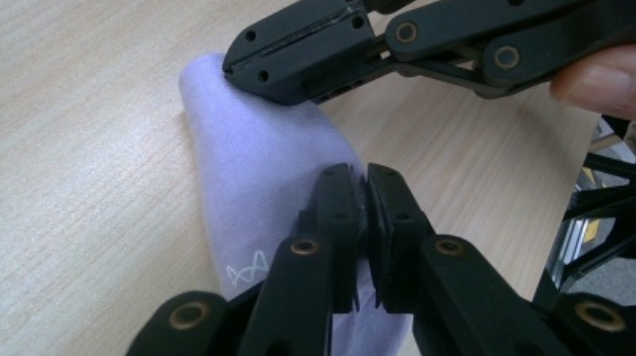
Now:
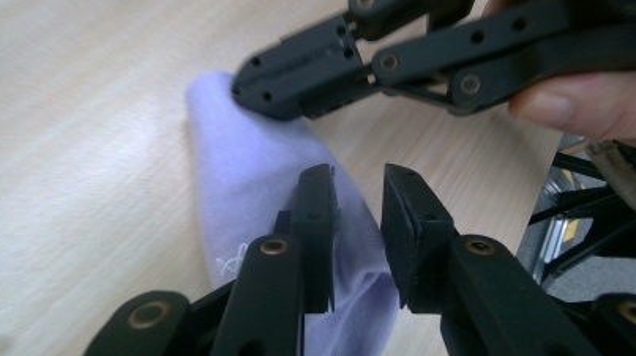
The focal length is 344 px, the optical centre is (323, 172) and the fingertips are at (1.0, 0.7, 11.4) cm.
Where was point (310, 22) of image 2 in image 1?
out of view
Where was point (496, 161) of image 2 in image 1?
[524, 157]
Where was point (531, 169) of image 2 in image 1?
[562, 166]
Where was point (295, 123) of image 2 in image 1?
[300, 109]
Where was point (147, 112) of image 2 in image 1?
[140, 102]
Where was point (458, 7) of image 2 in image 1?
out of view
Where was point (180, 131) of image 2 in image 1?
[177, 124]
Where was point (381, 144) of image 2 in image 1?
[399, 138]
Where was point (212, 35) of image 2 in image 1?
[212, 18]
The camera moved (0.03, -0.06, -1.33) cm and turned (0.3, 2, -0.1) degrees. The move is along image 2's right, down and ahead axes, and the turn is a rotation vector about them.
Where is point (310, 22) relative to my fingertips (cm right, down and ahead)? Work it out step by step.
In image 1: out of view, so can't triangulate
Depth: about 15.8 cm
Right of the camera = (x - centre x) * depth / focal length = (310 - 323) * 15.8 / 344 = -0.6 cm
Down from the camera = (y - centre y) * depth / focal length = (22 - 172) * 15.8 / 344 = -6.9 cm
Offset = (right, down, depth) - fingertips = (-0.6, -6.9, 15.8) - (1.0, 0.7, 11.4) = (-1.6, -7.6, 4.4) cm
Between the fingers? no
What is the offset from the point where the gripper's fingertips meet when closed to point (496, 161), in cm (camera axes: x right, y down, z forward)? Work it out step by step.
In image 1: (524, 157)
Lens distortion: small, but the parallax is too slight for a reliable depth
Depth: about 19.6 cm
Right of the camera = (x - centre x) * depth / focal length = (496 - 323) * 19.6 / 344 = 9.9 cm
Down from the camera = (y - centre y) * depth / focal length = (161 - 172) * 19.6 / 344 = -0.6 cm
Offset = (right, down, depth) - fingertips = (9.9, -0.6, 19.6) - (1.0, 0.7, 11.4) = (8.9, -1.3, 8.2) cm
Between the fingers? no
